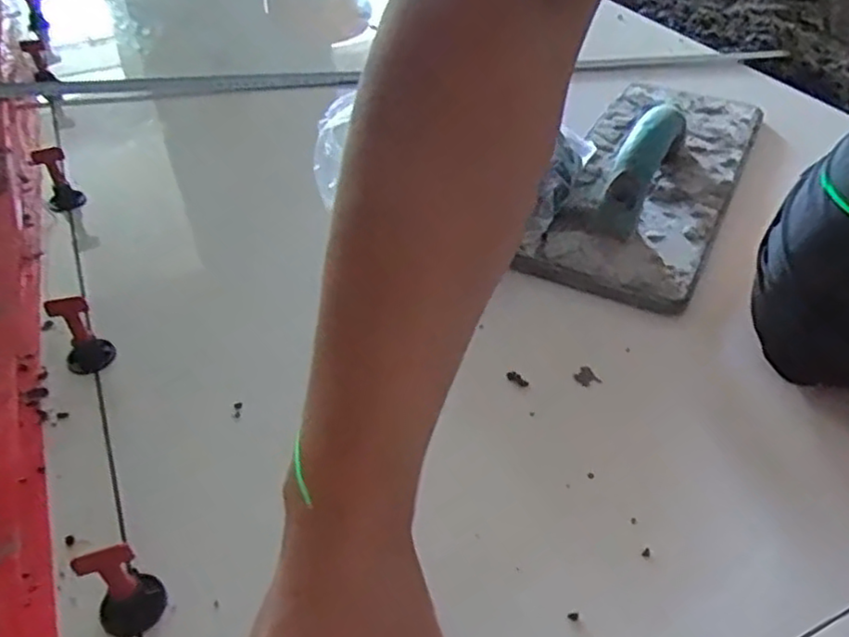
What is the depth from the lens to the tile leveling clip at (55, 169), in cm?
59.9
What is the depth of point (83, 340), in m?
0.437
